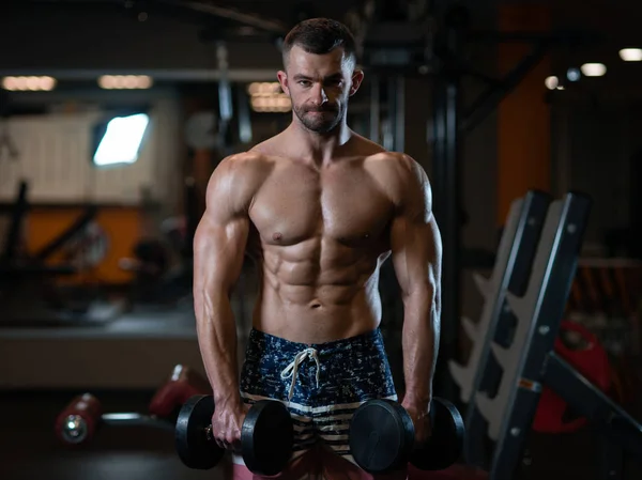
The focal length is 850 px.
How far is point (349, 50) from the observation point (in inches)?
58.7

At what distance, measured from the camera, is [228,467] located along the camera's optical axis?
7.98ft

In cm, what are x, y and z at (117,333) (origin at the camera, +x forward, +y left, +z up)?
(473, 113, -52)

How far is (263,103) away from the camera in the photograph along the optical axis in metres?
7.62

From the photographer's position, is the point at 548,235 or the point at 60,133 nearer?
the point at 548,235

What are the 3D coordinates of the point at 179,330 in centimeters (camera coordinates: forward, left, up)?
(482, 80, -52)

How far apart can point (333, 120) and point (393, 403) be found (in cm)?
50

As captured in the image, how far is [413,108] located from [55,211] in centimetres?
511

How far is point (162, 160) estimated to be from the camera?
8609 millimetres

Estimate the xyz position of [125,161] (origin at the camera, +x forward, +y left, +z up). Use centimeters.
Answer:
(524, 120, 48)

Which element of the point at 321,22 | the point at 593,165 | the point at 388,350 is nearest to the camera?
the point at 321,22

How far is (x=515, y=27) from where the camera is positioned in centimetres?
494

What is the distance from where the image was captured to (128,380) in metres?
4.69

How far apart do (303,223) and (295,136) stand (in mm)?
165

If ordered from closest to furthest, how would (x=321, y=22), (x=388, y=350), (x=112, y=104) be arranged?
(x=321, y=22)
(x=388, y=350)
(x=112, y=104)

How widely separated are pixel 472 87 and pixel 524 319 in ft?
7.61

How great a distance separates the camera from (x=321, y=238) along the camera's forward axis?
5.01 feet

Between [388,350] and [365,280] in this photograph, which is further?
[388,350]

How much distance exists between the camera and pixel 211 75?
4727 millimetres

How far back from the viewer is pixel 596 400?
246 cm

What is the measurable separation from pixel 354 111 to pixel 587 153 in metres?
2.83

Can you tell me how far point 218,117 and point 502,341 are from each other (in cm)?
210
